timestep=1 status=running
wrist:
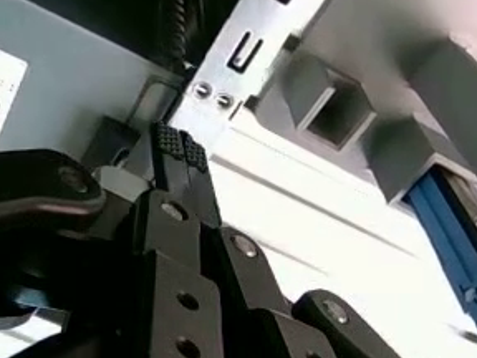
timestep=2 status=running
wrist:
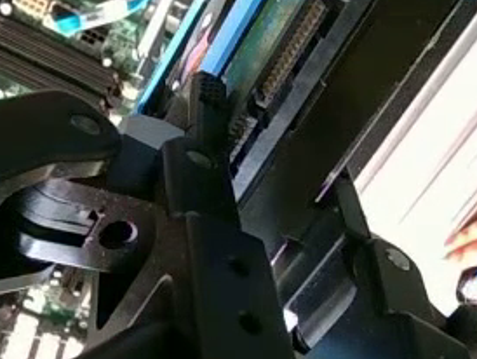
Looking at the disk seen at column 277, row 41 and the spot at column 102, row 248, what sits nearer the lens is the spot at column 102, row 248.
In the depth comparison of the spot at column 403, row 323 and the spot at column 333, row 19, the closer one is the spot at column 403, row 323.
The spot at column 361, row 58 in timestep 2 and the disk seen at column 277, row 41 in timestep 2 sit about 2 cm from each other.
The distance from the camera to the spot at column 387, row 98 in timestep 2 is 14 cm.
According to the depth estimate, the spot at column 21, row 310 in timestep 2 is 52 cm from the camera.
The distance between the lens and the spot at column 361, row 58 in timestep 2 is 14 cm.
